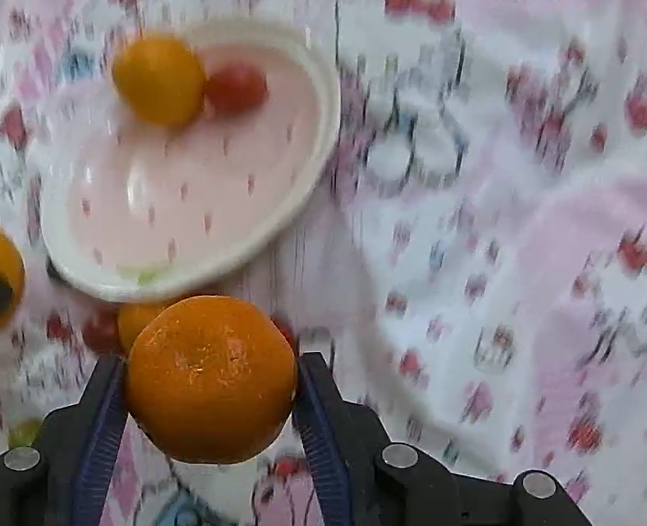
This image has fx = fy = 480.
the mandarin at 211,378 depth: 9.9 cm.
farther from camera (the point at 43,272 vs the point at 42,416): The point at 43,272.
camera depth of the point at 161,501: 20.3 cm.
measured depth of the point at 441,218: 20.8 cm.
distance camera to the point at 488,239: 20.4 cm.
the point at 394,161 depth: 22.5 cm.
